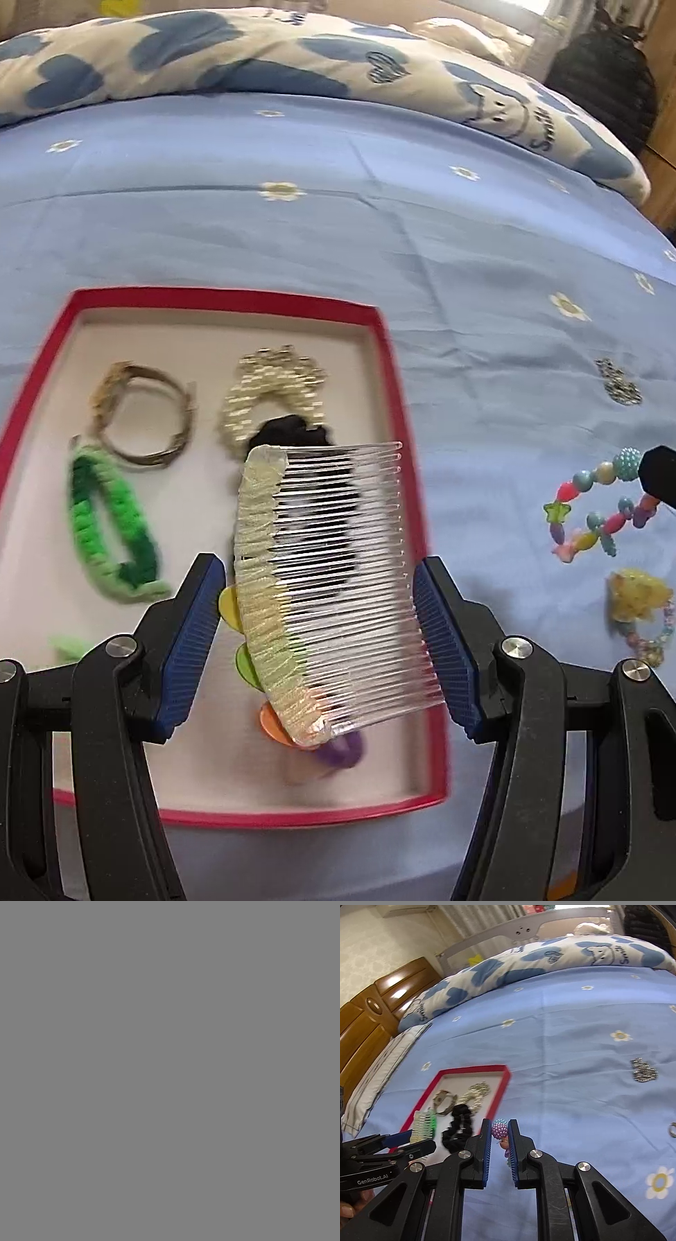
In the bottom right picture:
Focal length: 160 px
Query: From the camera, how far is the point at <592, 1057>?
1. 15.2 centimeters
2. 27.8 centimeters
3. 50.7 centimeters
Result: 2
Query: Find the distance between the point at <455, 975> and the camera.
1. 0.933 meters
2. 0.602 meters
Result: 1
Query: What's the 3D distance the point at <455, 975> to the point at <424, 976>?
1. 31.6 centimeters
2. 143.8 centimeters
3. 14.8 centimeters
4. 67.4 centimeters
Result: 4
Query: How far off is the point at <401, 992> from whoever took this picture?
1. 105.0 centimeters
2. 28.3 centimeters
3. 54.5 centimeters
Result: 1
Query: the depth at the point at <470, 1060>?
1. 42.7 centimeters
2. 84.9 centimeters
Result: 1
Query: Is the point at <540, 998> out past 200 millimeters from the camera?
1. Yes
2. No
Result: 1
